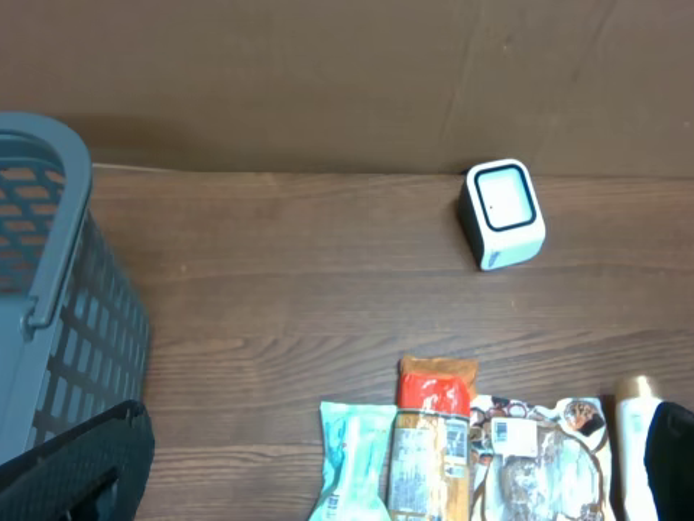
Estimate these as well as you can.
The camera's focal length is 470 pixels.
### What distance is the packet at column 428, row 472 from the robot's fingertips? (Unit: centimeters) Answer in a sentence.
The fingertips are 43.5 cm from the packet at column 428, row 472.

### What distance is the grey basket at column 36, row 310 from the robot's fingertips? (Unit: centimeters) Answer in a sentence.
The fingertips are 30.3 cm from the grey basket at column 36, row 310.

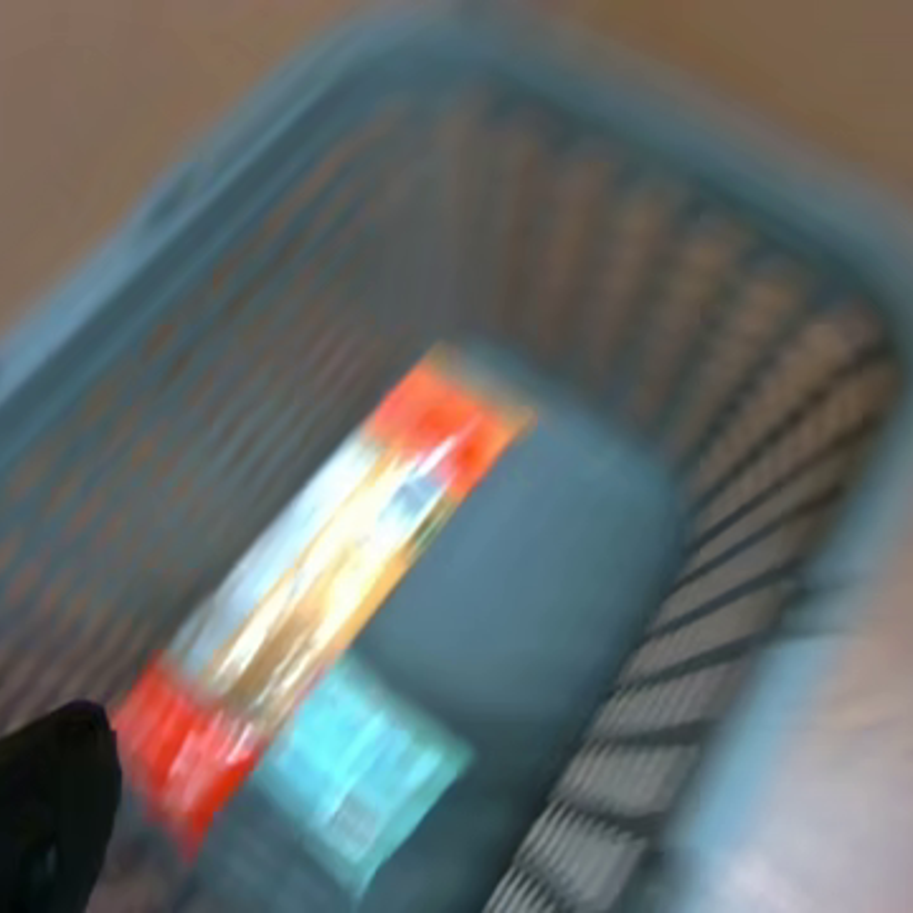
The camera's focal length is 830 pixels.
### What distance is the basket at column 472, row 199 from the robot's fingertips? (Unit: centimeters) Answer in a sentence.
The fingertips are 38.0 cm from the basket at column 472, row 199.

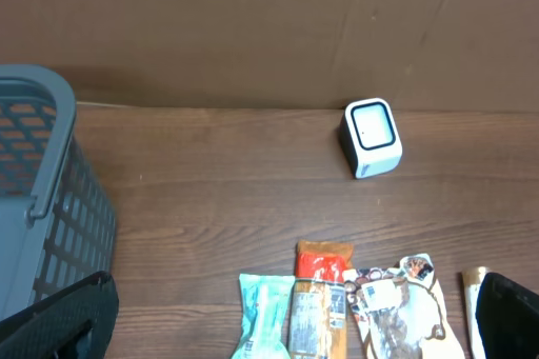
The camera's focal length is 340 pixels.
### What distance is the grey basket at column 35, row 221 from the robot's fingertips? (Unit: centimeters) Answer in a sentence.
The fingertips are 31.1 cm from the grey basket at column 35, row 221.

